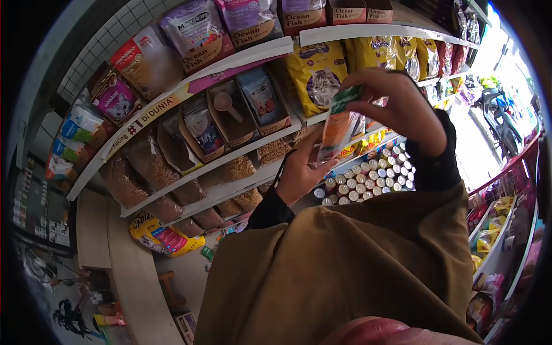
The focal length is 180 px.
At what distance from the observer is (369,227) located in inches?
10.59

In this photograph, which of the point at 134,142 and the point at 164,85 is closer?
the point at 164,85

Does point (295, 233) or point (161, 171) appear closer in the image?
point (295, 233)

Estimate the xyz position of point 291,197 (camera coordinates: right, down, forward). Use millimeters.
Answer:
(22, 34, 307)

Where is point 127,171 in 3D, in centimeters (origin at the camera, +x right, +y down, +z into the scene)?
(-51.2, -2.1, 44.3)

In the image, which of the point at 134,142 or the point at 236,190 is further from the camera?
the point at 236,190

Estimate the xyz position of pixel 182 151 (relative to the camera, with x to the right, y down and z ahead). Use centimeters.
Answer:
(-35.2, -9.7, 57.8)

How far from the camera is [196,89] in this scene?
287 mm

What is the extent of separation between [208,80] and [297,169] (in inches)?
9.38

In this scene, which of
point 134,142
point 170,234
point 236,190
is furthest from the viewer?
point 170,234

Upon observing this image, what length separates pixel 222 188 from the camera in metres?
0.853

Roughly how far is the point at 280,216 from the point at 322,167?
0.115 meters

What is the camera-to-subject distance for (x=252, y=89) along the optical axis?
482 millimetres

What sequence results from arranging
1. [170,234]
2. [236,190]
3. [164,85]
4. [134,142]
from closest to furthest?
[164,85] < [134,142] < [236,190] < [170,234]

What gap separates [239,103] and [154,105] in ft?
1.095

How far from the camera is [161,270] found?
1080 millimetres

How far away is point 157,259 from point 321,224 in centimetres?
139.9

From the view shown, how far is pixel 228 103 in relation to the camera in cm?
51.1

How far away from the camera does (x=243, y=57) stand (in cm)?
26.7

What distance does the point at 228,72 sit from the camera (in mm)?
284

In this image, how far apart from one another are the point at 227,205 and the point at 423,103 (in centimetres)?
97.4

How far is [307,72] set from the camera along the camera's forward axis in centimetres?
46.6

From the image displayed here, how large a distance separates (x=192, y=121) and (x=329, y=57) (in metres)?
0.467
